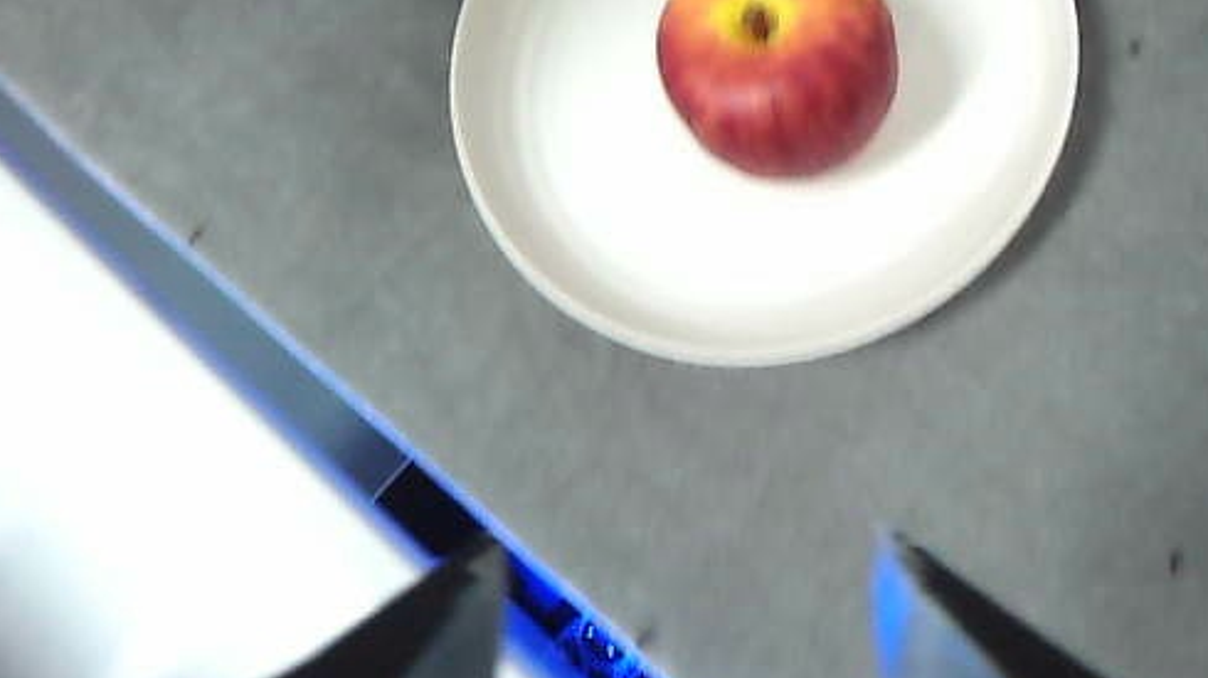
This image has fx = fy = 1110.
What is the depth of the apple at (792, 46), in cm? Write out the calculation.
True span ≈ 6.6 cm
Opposite edges: (673, 106), (883, 1)
Span in the image = √((883 - 673)² + (106 - 1)²) = 235 px
Depth = focal length × true span / span in the image = 1110 × 6.6 / 235 = 31.2 cm
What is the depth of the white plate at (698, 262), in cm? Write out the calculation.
True span ≈ 20.1 cm
Opposite edges: (452, 69), (1076, 69)
Span in the image = 1076 - 452 = 624 px
Depth = focal length × true span / span in the image = 1110 × 20.1 / 624 = 35.8 cm
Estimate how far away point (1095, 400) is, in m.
0.343
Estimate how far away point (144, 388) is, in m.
0.393
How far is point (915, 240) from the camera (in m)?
0.352
